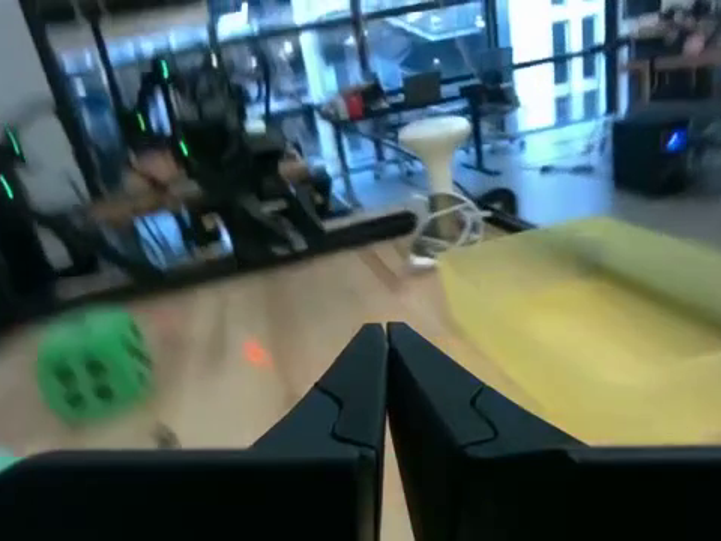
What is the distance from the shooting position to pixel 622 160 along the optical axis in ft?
11.578

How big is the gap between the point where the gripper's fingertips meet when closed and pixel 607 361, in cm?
34.3

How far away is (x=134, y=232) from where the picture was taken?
66.67 inches

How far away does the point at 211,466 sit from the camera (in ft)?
0.116

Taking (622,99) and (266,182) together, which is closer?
(266,182)

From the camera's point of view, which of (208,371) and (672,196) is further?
(672,196)

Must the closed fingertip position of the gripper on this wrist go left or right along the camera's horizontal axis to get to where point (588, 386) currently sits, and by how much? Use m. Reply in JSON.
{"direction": "right", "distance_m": 0.121}

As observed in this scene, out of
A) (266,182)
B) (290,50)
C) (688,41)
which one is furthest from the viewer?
(290,50)

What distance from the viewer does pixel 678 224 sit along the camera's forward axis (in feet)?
9.401

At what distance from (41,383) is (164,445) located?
0.130 metres

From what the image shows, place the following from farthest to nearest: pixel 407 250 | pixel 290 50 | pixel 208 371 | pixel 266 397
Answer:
pixel 290 50 → pixel 407 250 → pixel 208 371 → pixel 266 397

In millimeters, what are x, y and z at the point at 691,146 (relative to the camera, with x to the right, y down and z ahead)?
(2219, -830, 3308)

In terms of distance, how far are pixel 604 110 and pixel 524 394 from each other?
4869 mm

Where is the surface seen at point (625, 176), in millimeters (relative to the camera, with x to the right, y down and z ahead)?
(1897, -672, 3536)

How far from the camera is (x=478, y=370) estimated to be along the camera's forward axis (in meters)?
0.410

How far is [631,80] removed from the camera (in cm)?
368.8

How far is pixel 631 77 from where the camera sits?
144.88 inches

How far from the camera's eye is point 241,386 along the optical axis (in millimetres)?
454

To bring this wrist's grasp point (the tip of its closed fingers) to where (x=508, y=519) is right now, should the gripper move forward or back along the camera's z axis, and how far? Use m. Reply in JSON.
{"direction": "back", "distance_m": 0.063}

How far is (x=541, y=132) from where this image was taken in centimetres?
464.3

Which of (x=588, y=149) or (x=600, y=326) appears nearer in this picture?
(x=600, y=326)

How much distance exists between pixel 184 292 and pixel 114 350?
30.2 cm

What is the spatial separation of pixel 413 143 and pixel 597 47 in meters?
4.633

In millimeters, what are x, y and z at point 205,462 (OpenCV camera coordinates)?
(-11, 14, 36)

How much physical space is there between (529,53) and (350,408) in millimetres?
5008

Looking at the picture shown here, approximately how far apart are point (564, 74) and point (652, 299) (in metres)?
4.676

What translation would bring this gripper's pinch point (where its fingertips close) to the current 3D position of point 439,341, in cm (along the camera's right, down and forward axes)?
(6.6, 4.9, 35.7)
